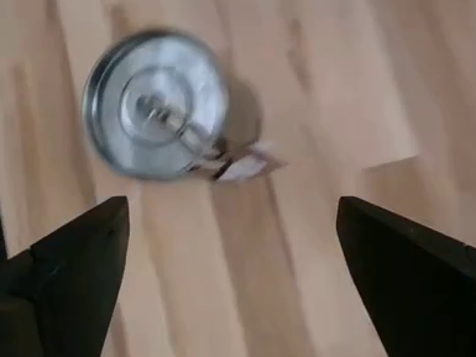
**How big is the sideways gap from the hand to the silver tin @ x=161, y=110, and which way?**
Looks like 3.1 centimetres to the left.

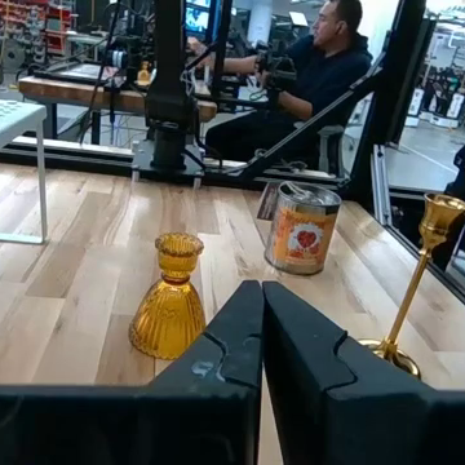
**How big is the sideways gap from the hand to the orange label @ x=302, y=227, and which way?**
Looks like 8.0 centimetres to the right.

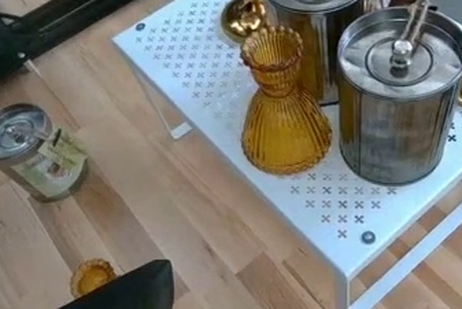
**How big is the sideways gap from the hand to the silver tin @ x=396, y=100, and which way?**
Looks like 4.6 centimetres to the right.

